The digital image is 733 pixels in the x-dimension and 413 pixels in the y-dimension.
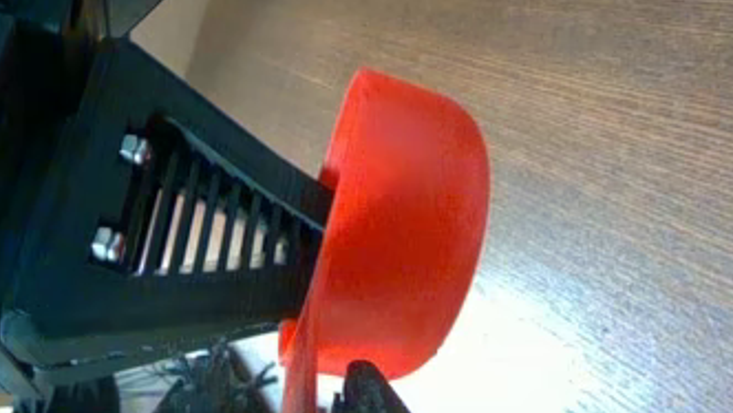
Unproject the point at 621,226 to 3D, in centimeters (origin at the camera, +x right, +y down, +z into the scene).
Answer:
(9.5, 0.7, 28.4)

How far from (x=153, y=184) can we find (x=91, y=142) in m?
0.02

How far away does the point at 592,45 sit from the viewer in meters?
0.31

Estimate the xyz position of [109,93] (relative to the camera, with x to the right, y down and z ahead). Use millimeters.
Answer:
(-52, -23, 139)

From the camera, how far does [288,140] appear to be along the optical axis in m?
0.55

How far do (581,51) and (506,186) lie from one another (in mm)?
69

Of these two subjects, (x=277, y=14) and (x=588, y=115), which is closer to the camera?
(x=588, y=115)

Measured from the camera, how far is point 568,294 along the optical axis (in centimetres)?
30.0

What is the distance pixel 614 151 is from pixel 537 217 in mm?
45

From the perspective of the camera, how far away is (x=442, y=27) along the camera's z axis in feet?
1.34

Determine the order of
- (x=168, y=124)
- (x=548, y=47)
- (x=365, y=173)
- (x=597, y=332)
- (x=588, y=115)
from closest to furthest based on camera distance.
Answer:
(x=365, y=173)
(x=168, y=124)
(x=597, y=332)
(x=588, y=115)
(x=548, y=47)

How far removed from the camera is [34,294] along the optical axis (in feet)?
0.40

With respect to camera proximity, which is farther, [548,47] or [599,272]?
[548,47]

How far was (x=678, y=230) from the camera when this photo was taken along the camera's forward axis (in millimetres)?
264

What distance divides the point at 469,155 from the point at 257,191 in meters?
0.05

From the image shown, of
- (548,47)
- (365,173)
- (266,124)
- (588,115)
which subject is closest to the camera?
(365,173)

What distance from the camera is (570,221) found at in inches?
12.03

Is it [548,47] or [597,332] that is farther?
[548,47]

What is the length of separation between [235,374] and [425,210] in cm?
43.9

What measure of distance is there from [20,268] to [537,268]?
0.24 meters

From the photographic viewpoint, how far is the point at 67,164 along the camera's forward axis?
0.429 ft

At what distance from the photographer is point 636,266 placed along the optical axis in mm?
276

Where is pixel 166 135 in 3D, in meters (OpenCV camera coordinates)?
(-0.043, -0.015, 0.150)
